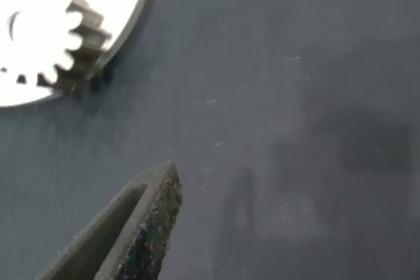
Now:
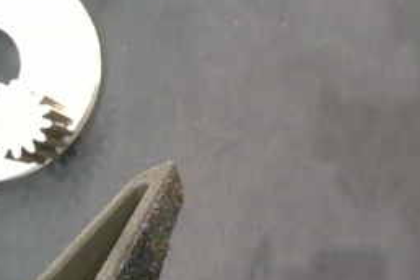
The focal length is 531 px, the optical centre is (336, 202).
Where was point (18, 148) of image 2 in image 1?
[34, 74]
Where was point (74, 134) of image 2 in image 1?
[110, 53]
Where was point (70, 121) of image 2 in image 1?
[107, 36]
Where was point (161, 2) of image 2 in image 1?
out of view
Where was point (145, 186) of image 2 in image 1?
on the gripper
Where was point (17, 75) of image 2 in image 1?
out of view
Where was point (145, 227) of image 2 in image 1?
on the gripper
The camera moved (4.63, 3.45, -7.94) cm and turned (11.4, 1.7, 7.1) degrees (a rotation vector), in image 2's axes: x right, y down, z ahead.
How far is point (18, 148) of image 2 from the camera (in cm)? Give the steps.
Match in image 1: (34, 74)
Lens distortion: small
Corrected for the turn = (34, 74) rotated by (-11.4, -1.7, -7.1) degrees = (12, 219)
Shift in y = 219 - 148 = 71 px
Pixels from centre = 219 - 202 = 17 px
Depth = (focal length * move down - pixels from centre * move ahead) / shift = (531 * 3.45 - 17 * (-7.94)) / 71 = (1831.95 - (-134.98)) / 71 = 1966.93 / 71 = 27.7 cm
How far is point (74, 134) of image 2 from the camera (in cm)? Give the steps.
Match in image 1: (110, 53)
Lens distortion: small
Corrected for the turn = (110, 53) rotated by (-11.4, -1.7, -7.1) degrees = (88, 190)
Shift in y = 190 - 134 = 56 px
Pixels from centre = 190 - 202 = -12 px
Depth = (focal length * move down - pixels from centre * move ahead) / shift = (531 * 3.45 - (-12) * (-7.94)) / 56 = (1831.95 - 95.28) / 56 = 1736.67 / 56 = 31.0 cm
